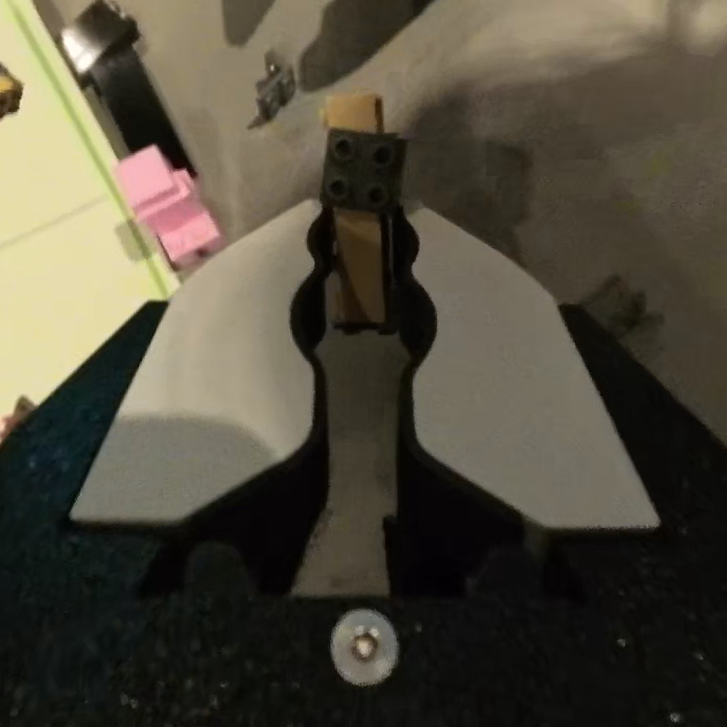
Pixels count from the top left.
| camera depth of the small assembly located at (x=362, y=179) | 110 mm |
| the surface at (x=180, y=394) camera distance | 81 mm |
| farther from viewpoint the grey table located at (x=636, y=9) vs the surface at (x=680, y=462) | the grey table located at (x=636, y=9) |
| depth at the surface at (x=686, y=627) | 62 mm |
| depth gap the surface at (x=307, y=77) vs the surface at (x=501, y=588) | 118 mm |
| viewer distance to the surface at (x=176, y=101) | 180 mm |
| the surface at (x=37, y=13) range from camera | 178 mm |
| distance between the small assembly located at (x=362, y=179) and the grey table located at (x=636, y=9) | 152 mm |
